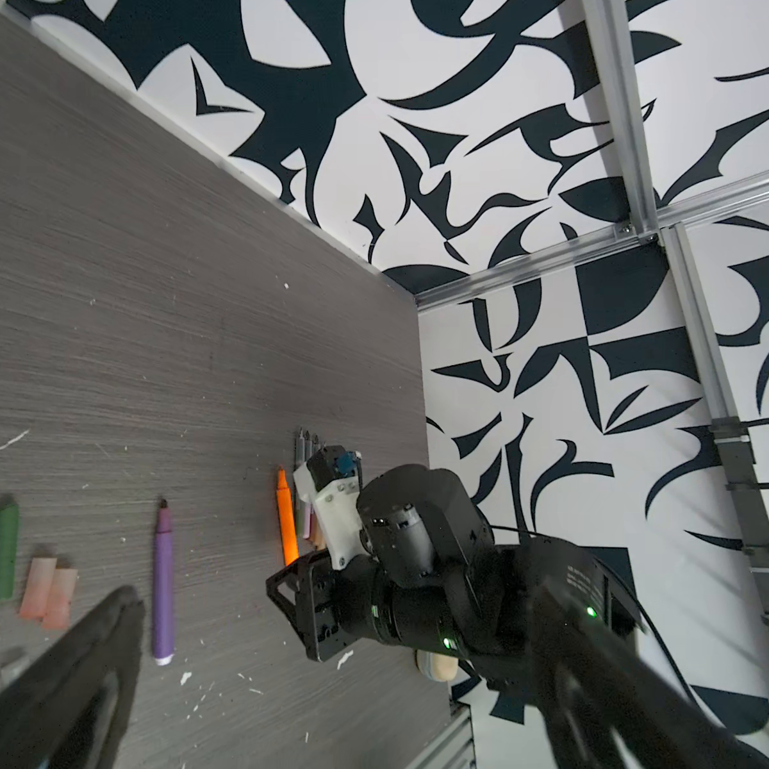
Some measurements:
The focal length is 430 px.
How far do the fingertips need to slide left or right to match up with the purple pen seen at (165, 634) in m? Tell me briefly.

Probably 0.142 metres left.

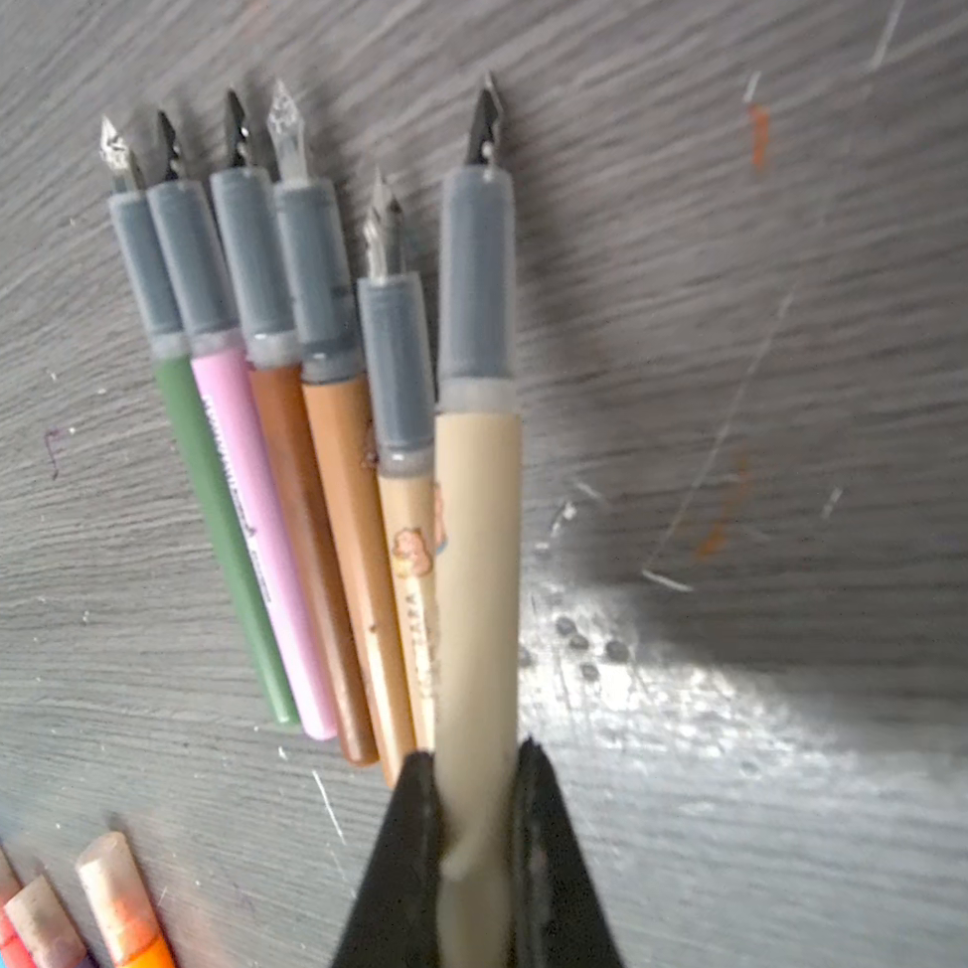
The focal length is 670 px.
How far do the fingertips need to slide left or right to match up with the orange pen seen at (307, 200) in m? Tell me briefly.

Probably 0.026 metres left.

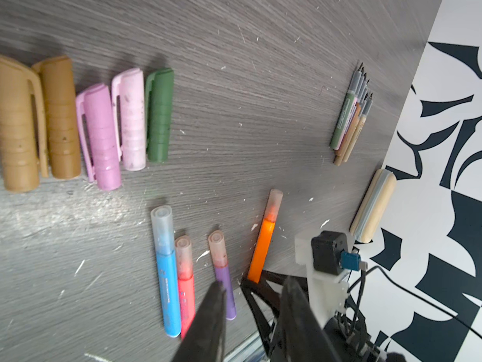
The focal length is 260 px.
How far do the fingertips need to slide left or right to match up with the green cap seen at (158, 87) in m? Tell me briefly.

Probably 0.056 metres left.

